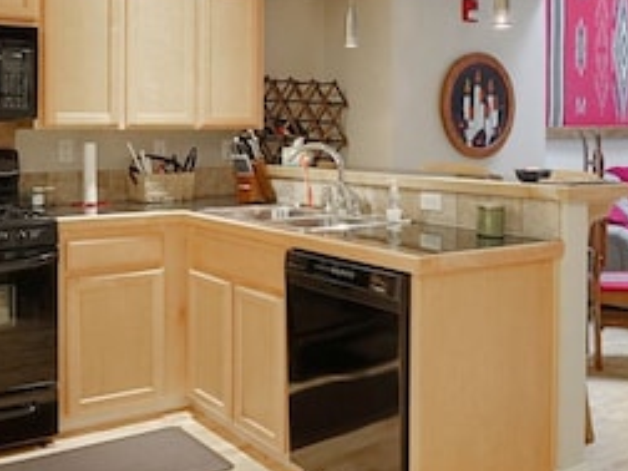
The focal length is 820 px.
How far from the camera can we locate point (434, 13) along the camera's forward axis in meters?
4.85

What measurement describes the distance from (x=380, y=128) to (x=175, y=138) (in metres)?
1.20

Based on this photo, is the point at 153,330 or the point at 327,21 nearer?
the point at 153,330

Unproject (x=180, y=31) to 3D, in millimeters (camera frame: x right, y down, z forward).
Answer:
(-696, -1066, 4164)

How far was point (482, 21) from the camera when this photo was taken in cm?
506

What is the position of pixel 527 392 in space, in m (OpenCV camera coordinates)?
(0.72, 0.52, 2.93)

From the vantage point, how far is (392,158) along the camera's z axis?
484cm

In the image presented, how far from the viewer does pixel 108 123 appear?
3997 millimetres

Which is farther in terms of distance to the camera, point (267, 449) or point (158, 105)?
point (158, 105)

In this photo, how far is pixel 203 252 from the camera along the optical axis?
12.4 feet

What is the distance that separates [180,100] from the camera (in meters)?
4.20

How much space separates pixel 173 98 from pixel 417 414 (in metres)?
2.25

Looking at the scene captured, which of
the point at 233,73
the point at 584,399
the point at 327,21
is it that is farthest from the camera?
the point at 327,21

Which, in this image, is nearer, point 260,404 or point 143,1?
point 260,404

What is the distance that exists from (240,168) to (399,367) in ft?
6.86

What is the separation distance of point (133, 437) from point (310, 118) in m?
2.23

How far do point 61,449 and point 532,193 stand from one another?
7.13 ft

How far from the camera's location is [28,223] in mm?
3435

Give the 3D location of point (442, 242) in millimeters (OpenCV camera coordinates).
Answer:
(440, 17, 2887)

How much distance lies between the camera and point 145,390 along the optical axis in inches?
152

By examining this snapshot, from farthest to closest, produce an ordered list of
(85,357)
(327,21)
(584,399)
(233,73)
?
1. (327,21)
2. (233,73)
3. (85,357)
4. (584,399)

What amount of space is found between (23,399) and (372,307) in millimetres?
1636

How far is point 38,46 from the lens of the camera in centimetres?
374
